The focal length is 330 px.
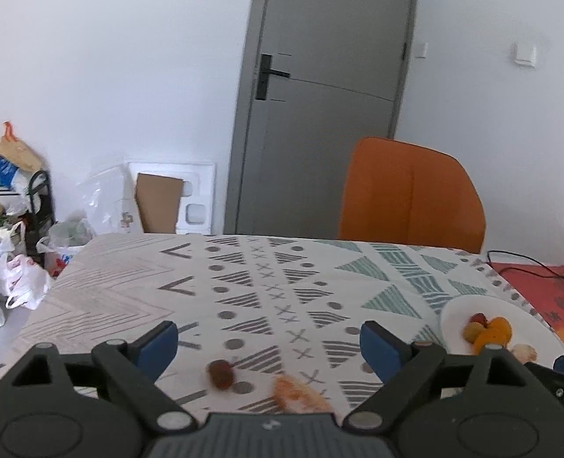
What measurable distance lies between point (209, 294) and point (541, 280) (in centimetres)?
69.3

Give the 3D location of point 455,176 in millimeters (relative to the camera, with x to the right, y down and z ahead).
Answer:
(496, -157, 833)

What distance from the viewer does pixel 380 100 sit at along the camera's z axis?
164.9 centimetres

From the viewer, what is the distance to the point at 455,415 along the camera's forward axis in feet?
0.178

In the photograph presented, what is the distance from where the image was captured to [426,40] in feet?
4.545

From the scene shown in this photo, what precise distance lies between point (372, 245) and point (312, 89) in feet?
4.124

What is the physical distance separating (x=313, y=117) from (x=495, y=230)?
3.417ft

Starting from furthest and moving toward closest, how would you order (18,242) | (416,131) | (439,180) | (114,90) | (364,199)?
1. (416,131)
2. (114,90)
3. (18,242)
4. (439,180)
5. (364,199)

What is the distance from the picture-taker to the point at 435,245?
2.763 ft

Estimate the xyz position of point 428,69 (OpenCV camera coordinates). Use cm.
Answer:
(75.2, -82.2, 140.5)

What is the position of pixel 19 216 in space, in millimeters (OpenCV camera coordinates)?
(-1322, -85, 1257)

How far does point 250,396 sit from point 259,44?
1566 millimetres

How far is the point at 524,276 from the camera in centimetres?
55.7

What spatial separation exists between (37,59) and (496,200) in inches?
86.88

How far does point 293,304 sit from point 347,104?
1506 millimetres

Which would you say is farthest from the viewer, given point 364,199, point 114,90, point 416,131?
point 416,131

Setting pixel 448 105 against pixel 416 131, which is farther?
pixel 416 131

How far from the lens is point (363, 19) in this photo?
1.440m

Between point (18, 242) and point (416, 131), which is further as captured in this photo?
point (416, 131)

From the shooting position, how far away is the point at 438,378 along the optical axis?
8.2cm

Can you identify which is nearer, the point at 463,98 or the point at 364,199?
the point at 364,199

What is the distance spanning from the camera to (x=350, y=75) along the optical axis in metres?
1.563

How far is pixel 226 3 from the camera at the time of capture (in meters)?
1.293
